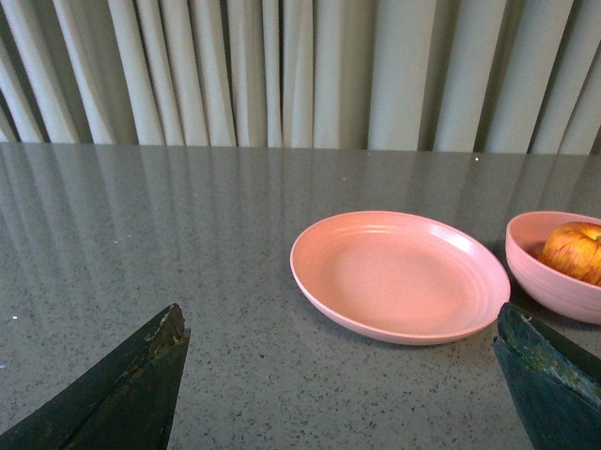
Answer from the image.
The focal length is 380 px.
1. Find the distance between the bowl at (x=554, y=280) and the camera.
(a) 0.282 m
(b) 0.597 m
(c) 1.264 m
a
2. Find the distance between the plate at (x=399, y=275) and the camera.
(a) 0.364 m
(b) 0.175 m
a
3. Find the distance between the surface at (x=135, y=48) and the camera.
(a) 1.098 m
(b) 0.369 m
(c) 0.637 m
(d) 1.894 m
c
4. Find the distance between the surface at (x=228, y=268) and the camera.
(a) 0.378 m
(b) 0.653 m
a
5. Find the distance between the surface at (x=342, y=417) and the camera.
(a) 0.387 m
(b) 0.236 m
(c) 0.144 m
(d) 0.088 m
b
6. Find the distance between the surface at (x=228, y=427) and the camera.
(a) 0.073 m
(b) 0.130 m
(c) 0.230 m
c
